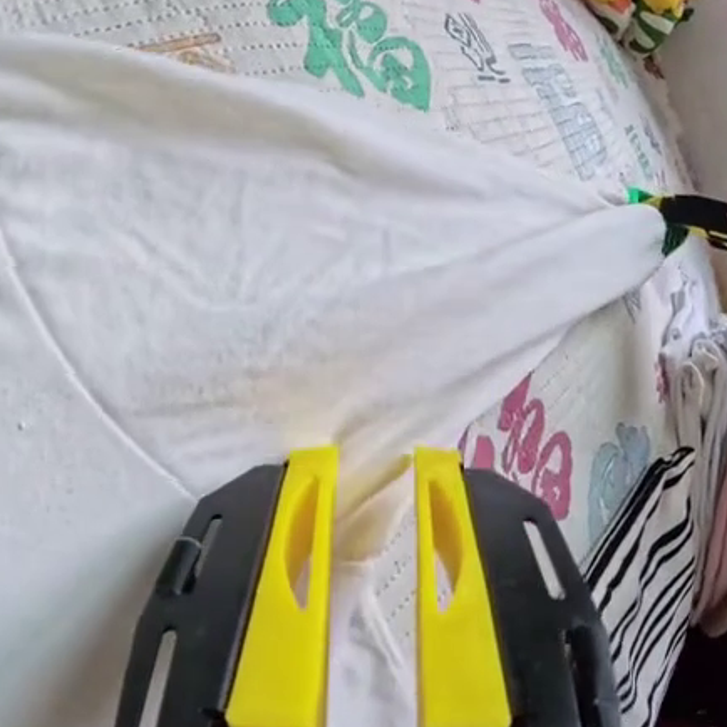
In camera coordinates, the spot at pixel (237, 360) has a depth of 15.2 centimetres.
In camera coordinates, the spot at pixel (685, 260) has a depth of 63.0 centimetres.
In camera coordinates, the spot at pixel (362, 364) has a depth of 19.1 centimetres.
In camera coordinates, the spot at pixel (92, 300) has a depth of 12.7 centimetres.
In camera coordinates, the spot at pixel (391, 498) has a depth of 18.6 centimetres.
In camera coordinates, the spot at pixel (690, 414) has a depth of 44.2 centimetres.
